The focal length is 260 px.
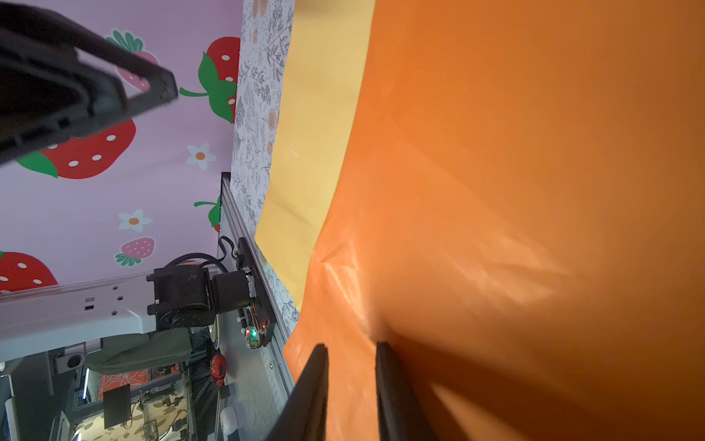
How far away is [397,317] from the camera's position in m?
0.098

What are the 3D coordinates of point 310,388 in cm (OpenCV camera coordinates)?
(-1.2, 4.3, 7.3)

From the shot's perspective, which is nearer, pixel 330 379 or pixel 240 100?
pixel 330 379

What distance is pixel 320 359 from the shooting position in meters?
0.085

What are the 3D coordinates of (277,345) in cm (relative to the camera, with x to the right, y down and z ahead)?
(-11.8, 18.3, 41.3)

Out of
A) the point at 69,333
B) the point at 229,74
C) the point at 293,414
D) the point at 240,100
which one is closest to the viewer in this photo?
the point at 293,414

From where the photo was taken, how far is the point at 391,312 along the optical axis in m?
0.100

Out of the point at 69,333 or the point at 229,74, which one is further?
the point at 229,74

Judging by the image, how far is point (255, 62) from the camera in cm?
41.4

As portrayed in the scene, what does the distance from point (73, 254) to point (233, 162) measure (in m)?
0.409

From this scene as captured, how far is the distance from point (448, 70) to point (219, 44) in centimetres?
61.2

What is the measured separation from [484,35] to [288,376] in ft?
1.402

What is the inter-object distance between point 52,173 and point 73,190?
0.040m

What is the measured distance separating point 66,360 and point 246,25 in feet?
2.745

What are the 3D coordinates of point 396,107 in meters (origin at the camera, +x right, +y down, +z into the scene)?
(0.014, -0.033, 0.080)

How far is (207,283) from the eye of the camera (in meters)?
0.408

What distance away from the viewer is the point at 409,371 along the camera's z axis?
0.095 meters

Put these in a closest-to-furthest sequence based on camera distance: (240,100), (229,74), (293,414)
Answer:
(293,414), (240,100), (229,74)

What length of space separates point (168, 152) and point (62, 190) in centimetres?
19.6

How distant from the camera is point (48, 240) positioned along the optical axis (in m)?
0.544

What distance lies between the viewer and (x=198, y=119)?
566mm

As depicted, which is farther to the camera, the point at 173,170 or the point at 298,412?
the point at 173,170

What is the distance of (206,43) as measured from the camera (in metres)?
0.503
